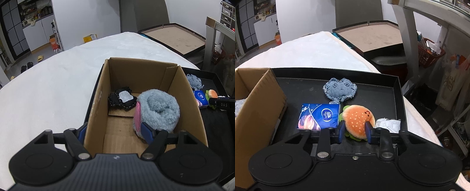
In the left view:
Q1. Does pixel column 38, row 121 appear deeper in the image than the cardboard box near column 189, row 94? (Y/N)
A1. Y.

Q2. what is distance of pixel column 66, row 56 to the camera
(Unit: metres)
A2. About 0.476 m.

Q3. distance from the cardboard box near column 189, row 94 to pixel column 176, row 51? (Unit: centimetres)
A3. About 36.8 cm.

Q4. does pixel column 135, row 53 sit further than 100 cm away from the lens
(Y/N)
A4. N.

